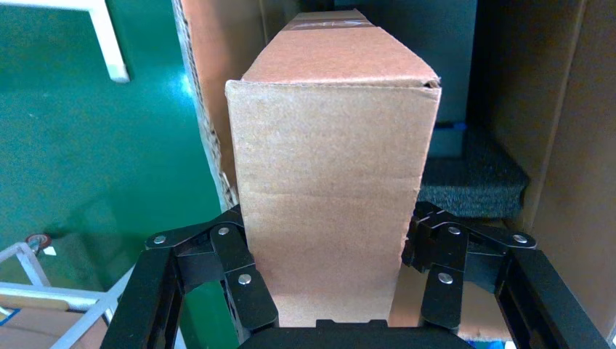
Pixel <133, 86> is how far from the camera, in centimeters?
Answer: about 107.5 centimetres
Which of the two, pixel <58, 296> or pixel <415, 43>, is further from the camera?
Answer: pixel <58, 296>
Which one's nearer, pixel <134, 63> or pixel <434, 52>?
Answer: pixel <434, 52>
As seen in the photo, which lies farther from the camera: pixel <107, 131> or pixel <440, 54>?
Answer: pixel <107, 131>
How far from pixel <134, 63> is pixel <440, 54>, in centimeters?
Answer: about 97.5 centimetres
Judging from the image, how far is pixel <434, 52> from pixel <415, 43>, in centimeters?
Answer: about 3.1 centimetres
